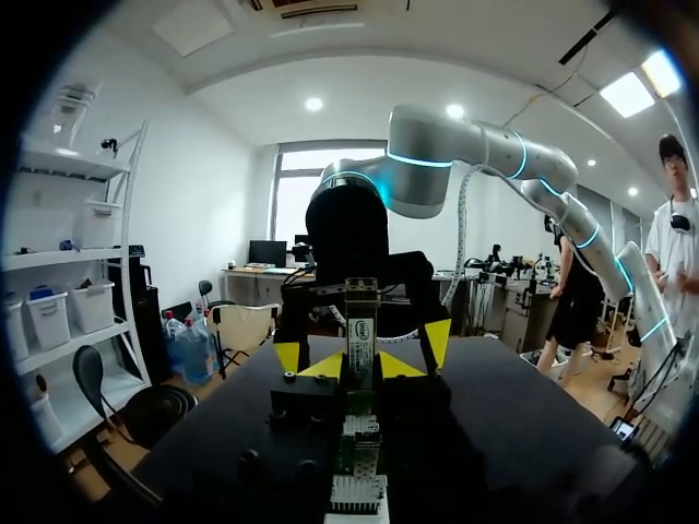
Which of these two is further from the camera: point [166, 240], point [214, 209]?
Point [214, 209].

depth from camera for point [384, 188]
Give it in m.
Roughly 0.32 m.

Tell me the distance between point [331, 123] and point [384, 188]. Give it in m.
Roughly 2.78 m.

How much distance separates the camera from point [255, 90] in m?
Roughly 1.61 m.

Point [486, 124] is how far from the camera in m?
Roughly 0.27 m.

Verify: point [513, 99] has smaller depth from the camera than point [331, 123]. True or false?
True.

